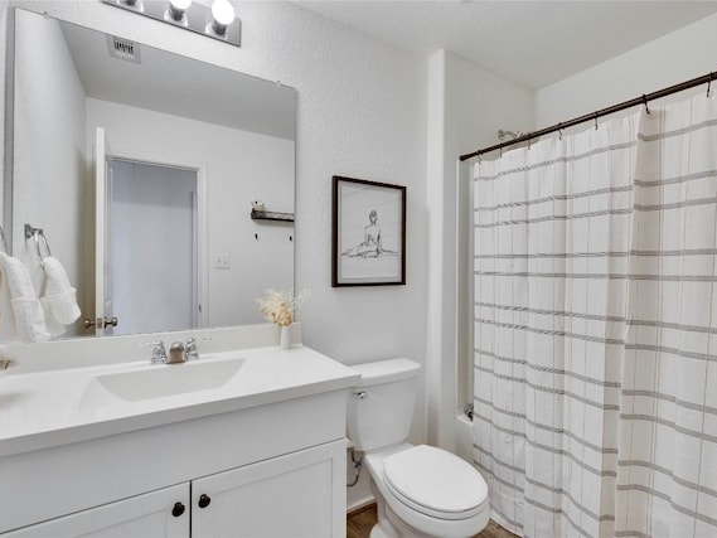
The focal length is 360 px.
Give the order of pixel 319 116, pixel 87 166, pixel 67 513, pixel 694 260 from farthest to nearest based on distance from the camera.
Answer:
pixel 319 116 > pixel 87 166 > pixel 694 260 > pixel 67 513

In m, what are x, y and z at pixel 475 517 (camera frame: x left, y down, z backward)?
(-0.42, 0.88, -1.28)

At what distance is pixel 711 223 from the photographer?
3.59ft

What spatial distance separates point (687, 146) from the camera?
3.79ft

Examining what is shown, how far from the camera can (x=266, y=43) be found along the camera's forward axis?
5.35 ft

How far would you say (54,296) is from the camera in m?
1.20

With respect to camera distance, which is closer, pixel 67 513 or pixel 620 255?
pixel 67 513

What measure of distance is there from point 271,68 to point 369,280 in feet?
3.55

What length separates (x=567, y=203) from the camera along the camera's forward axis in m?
1.51

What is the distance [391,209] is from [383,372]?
0.84m

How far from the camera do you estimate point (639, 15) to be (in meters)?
1.67

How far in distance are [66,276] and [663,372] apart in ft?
6.80

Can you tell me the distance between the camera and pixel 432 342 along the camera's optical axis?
2.06 meters

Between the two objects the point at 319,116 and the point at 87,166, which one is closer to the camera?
the point at 87,166

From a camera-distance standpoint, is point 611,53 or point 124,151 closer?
point 124,151

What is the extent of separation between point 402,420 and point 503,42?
2013 mm

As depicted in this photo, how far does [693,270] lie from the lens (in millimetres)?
1136

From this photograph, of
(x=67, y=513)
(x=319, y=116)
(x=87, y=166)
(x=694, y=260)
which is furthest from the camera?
(x=319, y=116)

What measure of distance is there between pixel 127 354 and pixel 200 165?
0.78 metres

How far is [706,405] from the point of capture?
1101 millimetres

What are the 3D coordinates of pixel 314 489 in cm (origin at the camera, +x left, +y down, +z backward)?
(14, 73, -121)

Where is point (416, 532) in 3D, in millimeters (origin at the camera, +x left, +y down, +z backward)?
(-223, 1001, -1379)

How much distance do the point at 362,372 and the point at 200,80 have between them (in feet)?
4.67
